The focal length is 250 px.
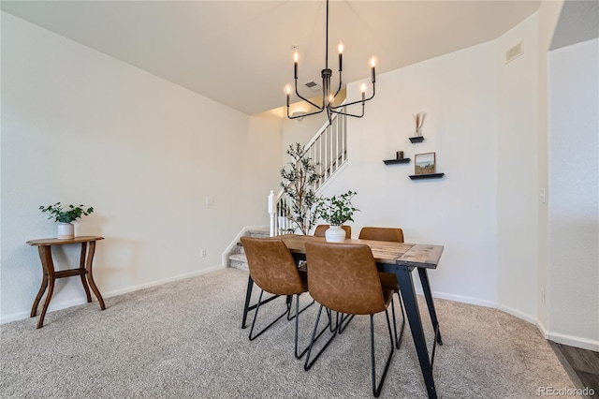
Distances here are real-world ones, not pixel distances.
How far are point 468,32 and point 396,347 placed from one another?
3.02 meters

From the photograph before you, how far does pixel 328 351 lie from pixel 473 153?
2514 millimetres

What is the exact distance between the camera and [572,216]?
75.5 inches

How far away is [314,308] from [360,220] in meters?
1.35

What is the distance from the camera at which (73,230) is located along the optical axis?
2568 mm

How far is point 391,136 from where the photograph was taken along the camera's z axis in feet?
10.7

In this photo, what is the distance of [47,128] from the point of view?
2.57 metres

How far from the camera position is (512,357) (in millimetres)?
1772

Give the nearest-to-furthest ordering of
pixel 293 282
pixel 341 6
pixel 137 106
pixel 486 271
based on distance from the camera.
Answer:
pixel 293 282
pixel 341 6
pixel 486 271
pixel 137 106

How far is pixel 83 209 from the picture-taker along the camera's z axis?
2.81 metres

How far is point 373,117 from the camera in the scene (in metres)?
3.39

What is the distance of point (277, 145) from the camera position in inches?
221

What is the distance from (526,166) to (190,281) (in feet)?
13.6

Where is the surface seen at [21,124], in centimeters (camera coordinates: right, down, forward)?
(-265, -72, 242)

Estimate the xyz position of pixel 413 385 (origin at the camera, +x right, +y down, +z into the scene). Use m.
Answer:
(0.67, 1.10, 1.50)

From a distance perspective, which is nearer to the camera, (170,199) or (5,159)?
(5,159)

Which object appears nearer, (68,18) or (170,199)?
(68,18)

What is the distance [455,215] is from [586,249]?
3.51 feet

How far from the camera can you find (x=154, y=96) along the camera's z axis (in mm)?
3426

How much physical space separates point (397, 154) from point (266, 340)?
2.50m

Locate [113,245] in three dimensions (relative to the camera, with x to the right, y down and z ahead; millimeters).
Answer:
(-2216, 553, 3025)

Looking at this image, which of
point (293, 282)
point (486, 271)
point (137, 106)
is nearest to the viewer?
point (293, 282)

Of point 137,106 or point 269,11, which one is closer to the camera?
point 269,11
